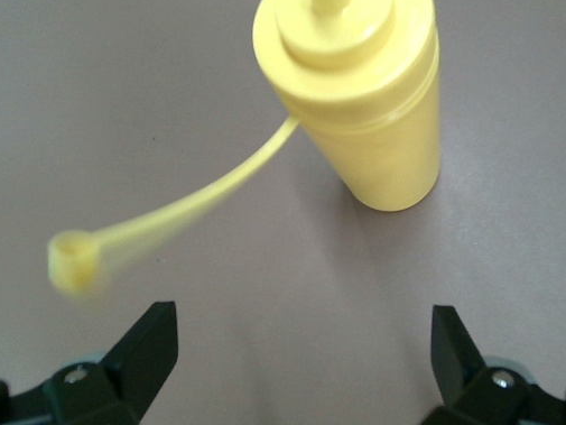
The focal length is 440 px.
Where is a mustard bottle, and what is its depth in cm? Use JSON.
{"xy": [345, 35], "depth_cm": 12.8}
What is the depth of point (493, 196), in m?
0.271
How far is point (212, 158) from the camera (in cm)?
32.5
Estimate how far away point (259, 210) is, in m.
0.304
